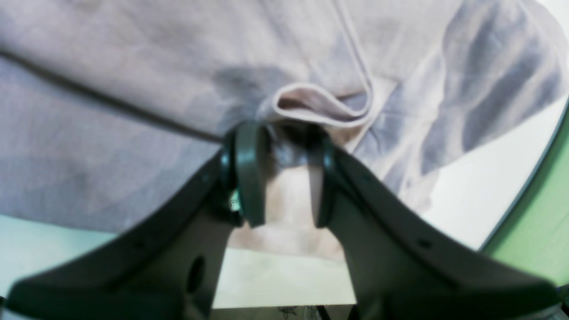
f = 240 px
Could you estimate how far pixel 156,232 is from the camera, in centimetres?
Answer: 6.1
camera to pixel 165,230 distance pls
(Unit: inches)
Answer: 2.4
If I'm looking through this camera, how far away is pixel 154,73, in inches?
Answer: 3.7
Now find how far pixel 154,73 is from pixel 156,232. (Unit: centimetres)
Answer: 6.5
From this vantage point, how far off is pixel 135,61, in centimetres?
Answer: 9.6
